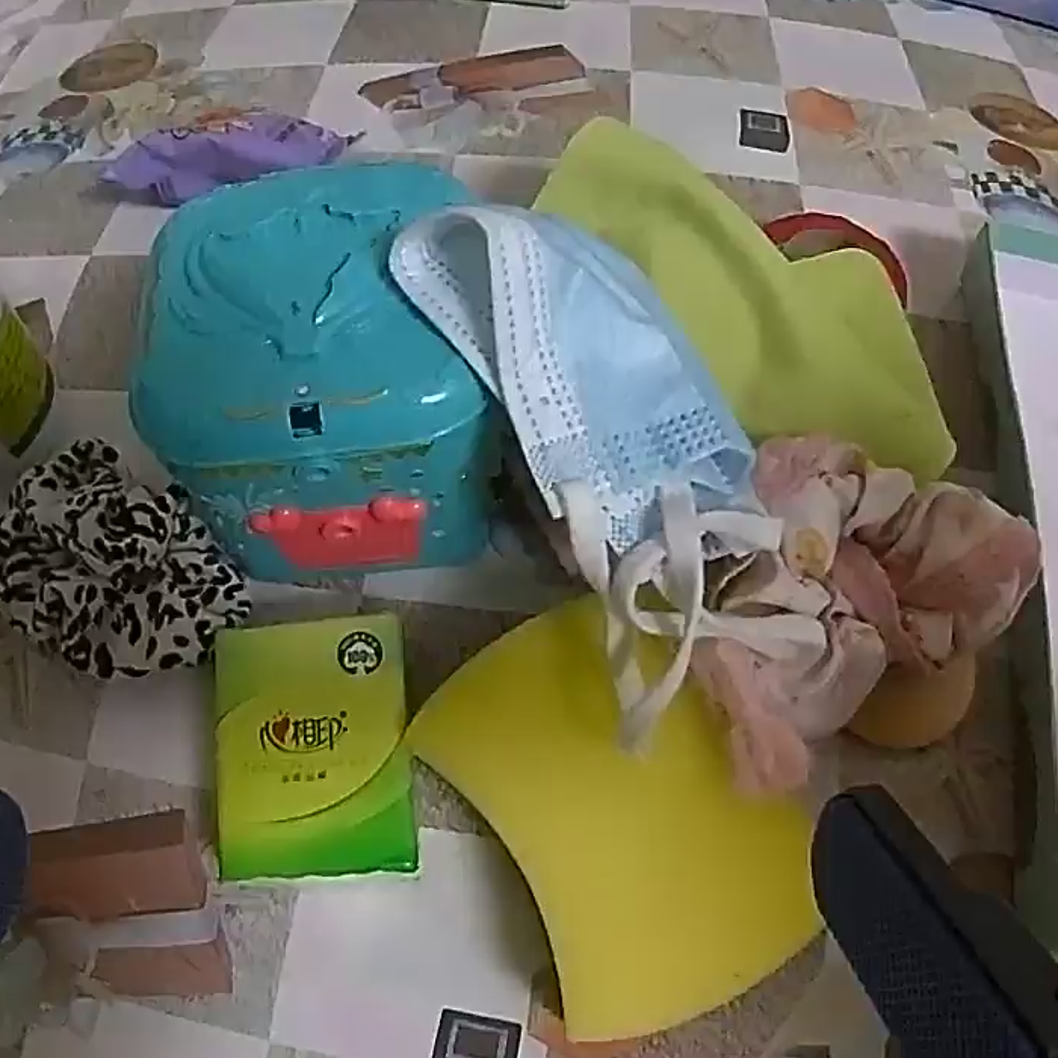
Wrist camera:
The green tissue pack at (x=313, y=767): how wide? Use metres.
Close to 0.045 metres.
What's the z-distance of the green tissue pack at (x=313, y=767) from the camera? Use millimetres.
That's 212 millimetres.
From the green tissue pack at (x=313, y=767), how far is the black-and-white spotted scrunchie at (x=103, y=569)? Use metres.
Estimated: 0.075 metres.
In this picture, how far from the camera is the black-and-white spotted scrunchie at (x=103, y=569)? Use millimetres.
The depth is 231 millimetres.
